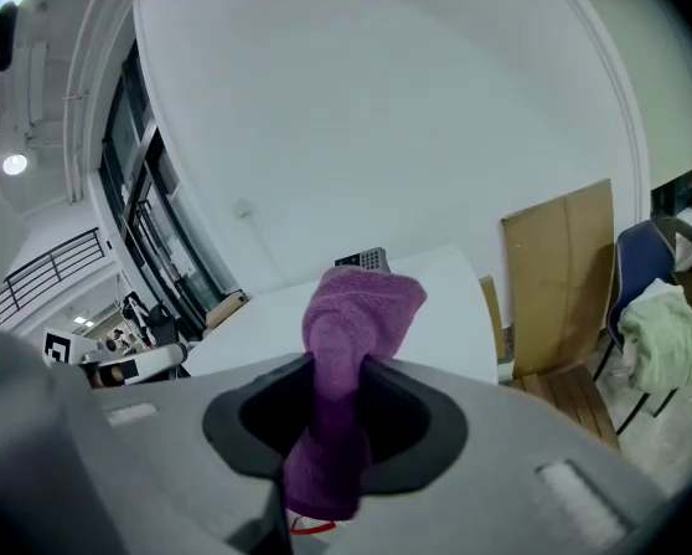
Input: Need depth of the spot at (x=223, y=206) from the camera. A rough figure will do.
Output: roughly 894 millimeters
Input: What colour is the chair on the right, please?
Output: Dark blue
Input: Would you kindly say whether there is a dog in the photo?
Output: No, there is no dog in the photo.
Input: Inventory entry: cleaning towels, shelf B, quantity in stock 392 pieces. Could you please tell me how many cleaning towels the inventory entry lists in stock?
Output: 392 pieces
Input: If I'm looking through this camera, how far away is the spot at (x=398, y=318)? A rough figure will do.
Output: roughly 111 millimeters
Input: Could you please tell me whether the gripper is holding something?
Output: Yes, the gripper is holding something between its fingers.
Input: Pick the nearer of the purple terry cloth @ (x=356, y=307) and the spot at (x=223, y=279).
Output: the purple terry cloth @ (x=356, y=307)
